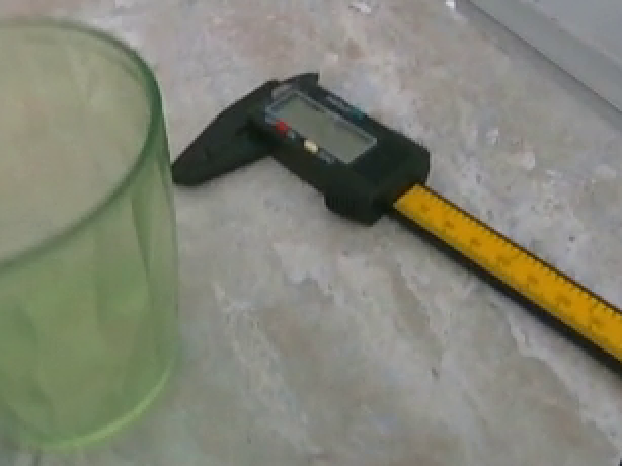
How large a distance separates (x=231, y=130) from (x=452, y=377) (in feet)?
0.38

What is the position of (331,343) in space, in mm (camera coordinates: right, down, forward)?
(5, 32, 233)

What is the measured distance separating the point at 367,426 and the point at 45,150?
11.6 cm

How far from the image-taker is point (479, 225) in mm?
251

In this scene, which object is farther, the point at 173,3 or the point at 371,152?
the point at 173,3

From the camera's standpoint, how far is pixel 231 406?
0.723ft

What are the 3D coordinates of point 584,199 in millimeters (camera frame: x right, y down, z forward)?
(87, -11, 266)

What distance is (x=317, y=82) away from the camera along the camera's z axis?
12.19 inches

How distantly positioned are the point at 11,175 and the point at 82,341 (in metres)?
0.07

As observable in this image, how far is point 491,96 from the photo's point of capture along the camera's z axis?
30.1 cm

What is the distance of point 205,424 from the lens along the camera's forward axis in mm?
217

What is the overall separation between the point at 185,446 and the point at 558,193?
144 millimetres

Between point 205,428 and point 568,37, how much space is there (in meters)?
0.23

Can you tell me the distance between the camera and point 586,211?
263 mm

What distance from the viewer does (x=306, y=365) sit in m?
0.23

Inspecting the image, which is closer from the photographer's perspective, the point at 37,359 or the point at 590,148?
the point at 37,359

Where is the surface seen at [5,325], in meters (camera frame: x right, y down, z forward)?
(-0.060, 0.018, 0.149)

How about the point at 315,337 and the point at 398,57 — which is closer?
the point at 315,337

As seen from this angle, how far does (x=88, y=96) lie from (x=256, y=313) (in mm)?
83

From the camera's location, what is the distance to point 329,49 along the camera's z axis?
1.060 feet

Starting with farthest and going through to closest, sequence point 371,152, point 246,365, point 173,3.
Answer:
1. point 173,3
2. point 371,152
3. point 246,365

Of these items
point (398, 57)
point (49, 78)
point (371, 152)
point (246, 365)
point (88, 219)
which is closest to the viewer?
point (88, 219)

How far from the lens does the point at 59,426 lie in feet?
0.64
